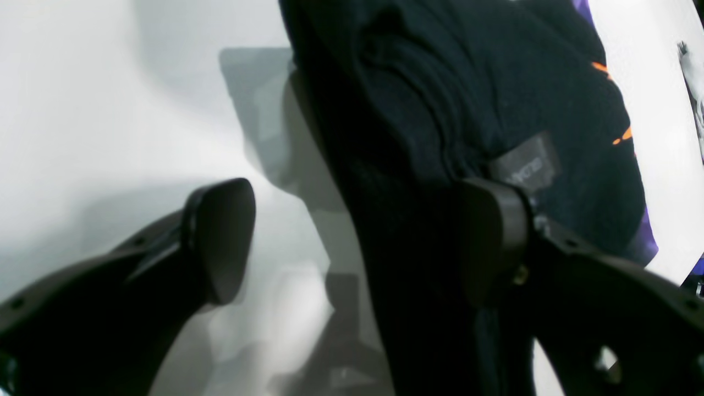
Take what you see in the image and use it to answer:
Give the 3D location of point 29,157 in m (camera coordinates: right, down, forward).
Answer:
(-0.101, -0.013, 0.090)

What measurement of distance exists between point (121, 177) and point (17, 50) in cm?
4.7

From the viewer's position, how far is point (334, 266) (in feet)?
0.439

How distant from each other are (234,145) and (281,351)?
86 mm

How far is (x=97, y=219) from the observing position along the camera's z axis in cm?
9.8

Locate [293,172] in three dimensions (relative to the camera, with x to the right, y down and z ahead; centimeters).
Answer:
(-2.8, -1.2, 13.0)

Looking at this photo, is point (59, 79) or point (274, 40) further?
point (274, 40)

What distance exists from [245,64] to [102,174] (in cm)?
6.7

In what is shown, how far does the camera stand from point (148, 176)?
0.346 feet

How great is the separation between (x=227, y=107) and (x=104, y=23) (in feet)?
0.150

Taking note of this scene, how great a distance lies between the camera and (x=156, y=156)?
4.21 inches

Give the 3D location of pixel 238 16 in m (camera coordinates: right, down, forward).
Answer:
(-0.050, -0.077, 0.124)

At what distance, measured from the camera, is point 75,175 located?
0.096m

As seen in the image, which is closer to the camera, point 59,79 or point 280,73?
point 59,79

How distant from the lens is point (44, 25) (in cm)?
9.2

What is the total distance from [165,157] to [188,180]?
0.011 metres

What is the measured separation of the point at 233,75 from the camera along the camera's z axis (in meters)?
0.121

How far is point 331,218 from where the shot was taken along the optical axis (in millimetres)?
135

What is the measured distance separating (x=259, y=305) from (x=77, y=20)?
117mm

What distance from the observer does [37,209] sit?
0.091 m
